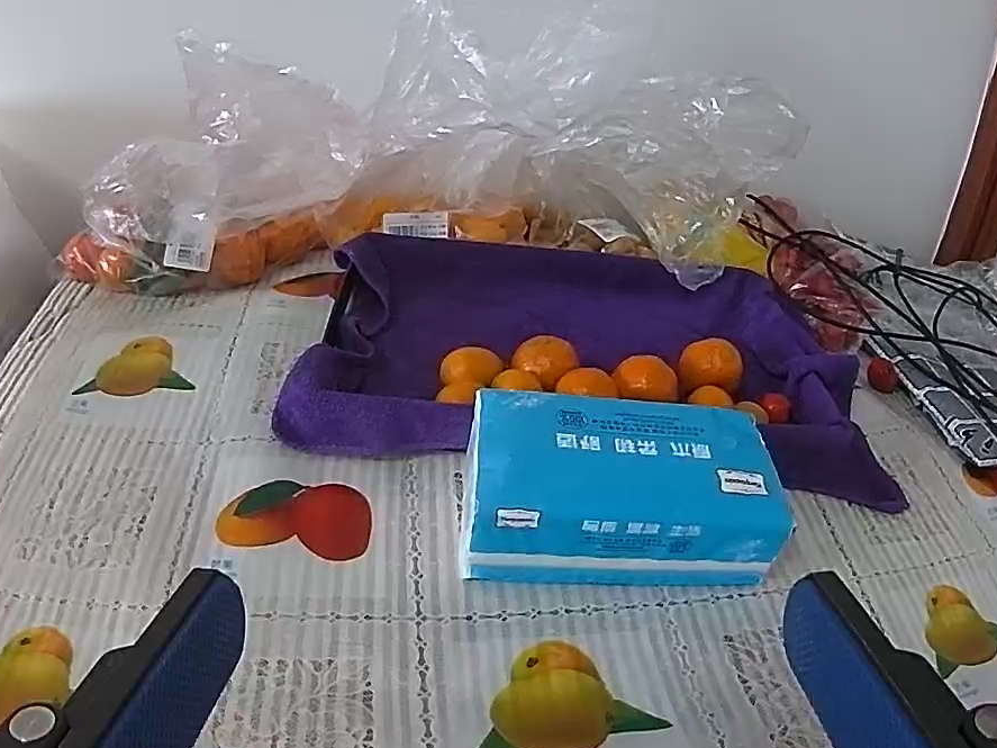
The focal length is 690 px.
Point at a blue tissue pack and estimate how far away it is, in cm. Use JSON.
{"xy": [585, 488], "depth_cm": 30.8}
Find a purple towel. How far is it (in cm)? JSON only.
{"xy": [360, 407], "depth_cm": 37.0}
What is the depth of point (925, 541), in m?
0.378
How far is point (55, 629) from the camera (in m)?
0.262
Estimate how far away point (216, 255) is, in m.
0.491
